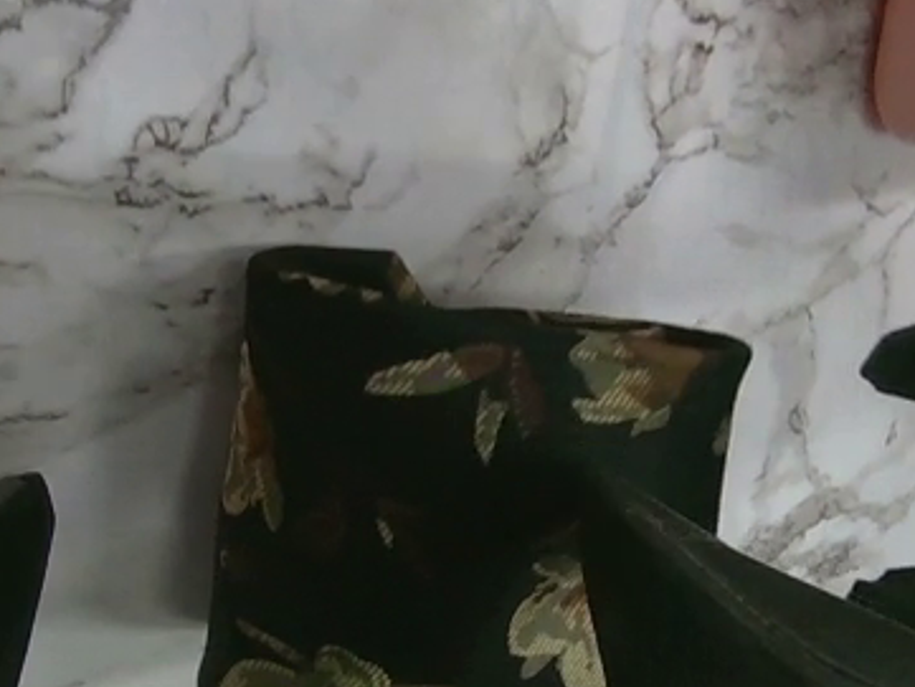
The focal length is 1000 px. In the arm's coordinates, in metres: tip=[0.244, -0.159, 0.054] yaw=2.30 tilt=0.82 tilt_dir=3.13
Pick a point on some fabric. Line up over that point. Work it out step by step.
Fabric: at (401, 614)
Spot straight below the gripper: (302, 494)
Offset right in the picture ≈ 0.009 m
Offset up in the picture ≈ -0.017 m
Picture right, in the arm's axes = (cos(yaw), sin(yaw)) = (cos(2.30), sin(2.30)) = (-0.666, 0.746)
Picture up, in the arm's axes = (-sin(yaw), cos(yaw)) = (-0.746, -0.666)
Move = offset right × picture right + offset up × picture up = 0.009 × (-0.666, 0.746) + (-0.017) × (-0.746, -0.666) = (0.007, 0.018) m
Goal = tip + move = (0.244, -0.159) + (0.007, 0.018) = (0.251, -0.141) m
Distance to move = √(0.007² + 0.018²) = 0.019 m
Lined up before moving (within 0.02 m)? 0.019 < 0.02, so yes
